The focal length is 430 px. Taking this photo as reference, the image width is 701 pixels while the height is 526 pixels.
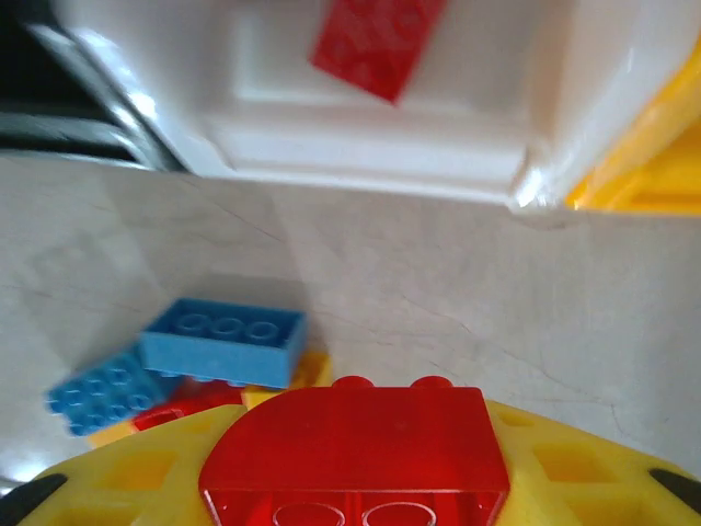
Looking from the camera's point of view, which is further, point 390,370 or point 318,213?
point 390,370

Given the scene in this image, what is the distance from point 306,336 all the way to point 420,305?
0.06m

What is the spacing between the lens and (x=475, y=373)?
0.642 feet

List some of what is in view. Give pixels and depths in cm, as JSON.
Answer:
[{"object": "flat red brick", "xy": [378, 37], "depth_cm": 13.1}]

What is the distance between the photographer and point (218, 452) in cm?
6.7

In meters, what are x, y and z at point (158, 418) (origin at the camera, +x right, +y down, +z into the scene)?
(-0.092, 0.075, 0.210)

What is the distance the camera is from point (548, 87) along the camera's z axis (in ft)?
0.47

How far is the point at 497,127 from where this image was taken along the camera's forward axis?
15.3cm

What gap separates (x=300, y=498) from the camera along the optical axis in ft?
0.21

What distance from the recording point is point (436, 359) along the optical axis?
0.20m

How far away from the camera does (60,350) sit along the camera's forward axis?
0.23 m

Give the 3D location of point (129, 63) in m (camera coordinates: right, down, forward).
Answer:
(-0.049, -0.046, 0.098)

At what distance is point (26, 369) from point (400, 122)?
0.823 ft

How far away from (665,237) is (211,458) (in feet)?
0.57

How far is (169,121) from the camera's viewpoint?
118 millimetres

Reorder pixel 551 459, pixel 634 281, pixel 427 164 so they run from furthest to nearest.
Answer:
1. pixel 634 281
2. pixel 427 164
3. pixel 551 459

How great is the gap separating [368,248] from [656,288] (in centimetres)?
11.5

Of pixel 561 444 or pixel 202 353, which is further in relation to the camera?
pixel 202 353
